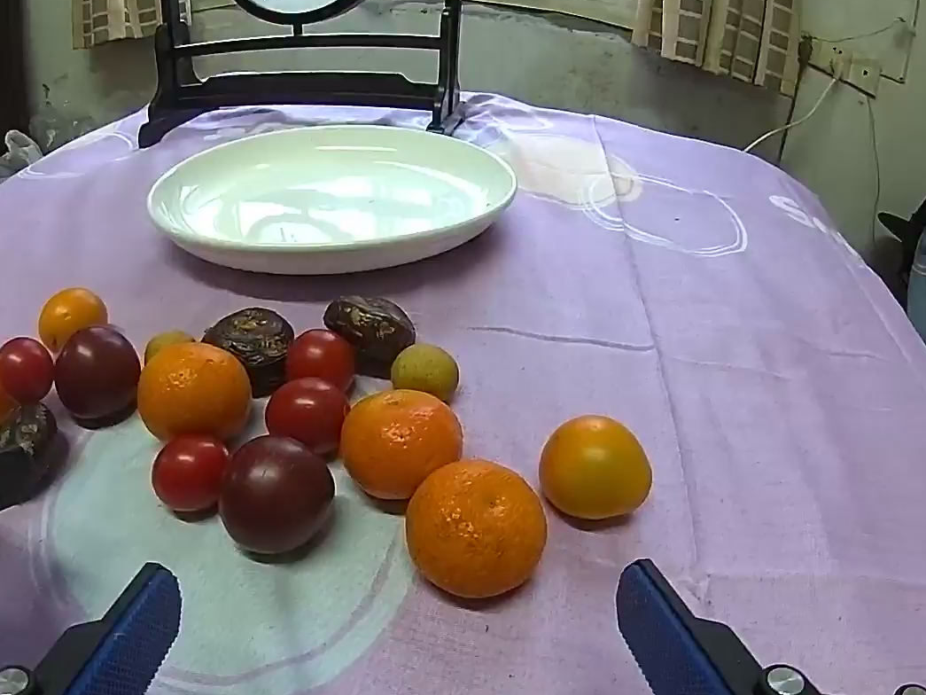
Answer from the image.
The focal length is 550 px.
**Is the width of the dark plum located at (276, 495) above 0.061 m? (yes/no)**
no

**How far away does the mandarin located at (476, 528) sit from the point where this was shot? Tell me briefly.**
0.153 m.

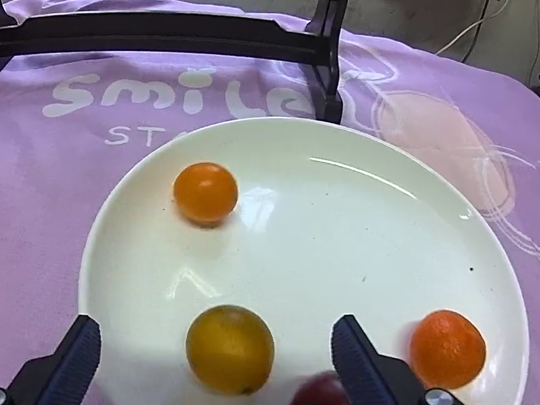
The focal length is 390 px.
**How far away does the black-framed round painted screen located at (151, 17) sit from the point where this was shot? Tell me briefly.**
0.317 m.

